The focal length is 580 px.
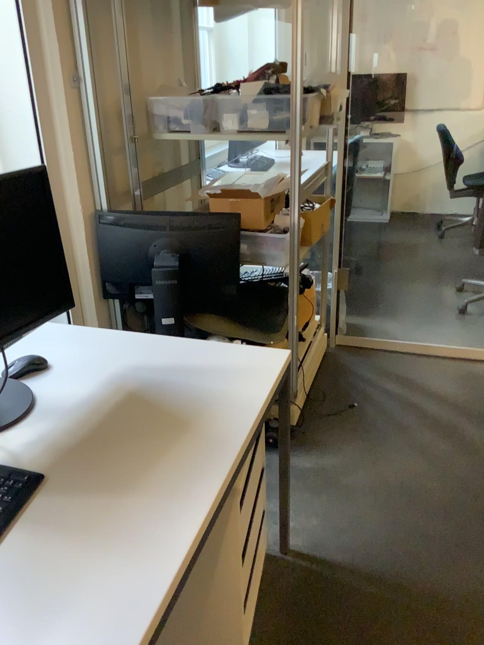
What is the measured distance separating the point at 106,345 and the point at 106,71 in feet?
3.69

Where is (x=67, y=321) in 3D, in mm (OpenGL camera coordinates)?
(-652, 5, -2176)

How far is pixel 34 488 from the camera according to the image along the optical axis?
1.11 meters

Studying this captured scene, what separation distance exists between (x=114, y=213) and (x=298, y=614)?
5.04 ft

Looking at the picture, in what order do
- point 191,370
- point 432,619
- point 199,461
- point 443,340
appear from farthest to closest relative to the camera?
point 443,340 > point 432,619 > point 191,370 > point 199,461

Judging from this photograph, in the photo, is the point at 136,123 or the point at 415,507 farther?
the point at 136,123

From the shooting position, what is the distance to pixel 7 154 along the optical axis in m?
2.15

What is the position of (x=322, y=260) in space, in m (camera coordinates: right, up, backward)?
(0.43, 0.33, -3.08)

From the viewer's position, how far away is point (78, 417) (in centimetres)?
133

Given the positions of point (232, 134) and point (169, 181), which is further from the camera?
point (169, 181)

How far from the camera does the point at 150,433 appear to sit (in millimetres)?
1269

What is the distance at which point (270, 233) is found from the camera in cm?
240

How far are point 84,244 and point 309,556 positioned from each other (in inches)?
54.8

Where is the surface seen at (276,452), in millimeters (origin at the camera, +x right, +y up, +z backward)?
(102, -388, -1734)

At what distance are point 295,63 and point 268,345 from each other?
1.03 metres

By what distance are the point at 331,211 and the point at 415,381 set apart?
943 mm

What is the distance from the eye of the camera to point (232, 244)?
230 centimetres

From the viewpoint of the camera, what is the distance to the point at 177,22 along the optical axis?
9.22ft

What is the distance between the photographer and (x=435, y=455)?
2.33 metres

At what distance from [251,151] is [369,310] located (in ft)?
4.64

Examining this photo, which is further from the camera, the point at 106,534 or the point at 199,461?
the point at 199,461

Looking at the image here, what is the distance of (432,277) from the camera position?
4154 millimetres

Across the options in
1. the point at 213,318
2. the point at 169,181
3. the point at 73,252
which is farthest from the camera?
the point at 169,181
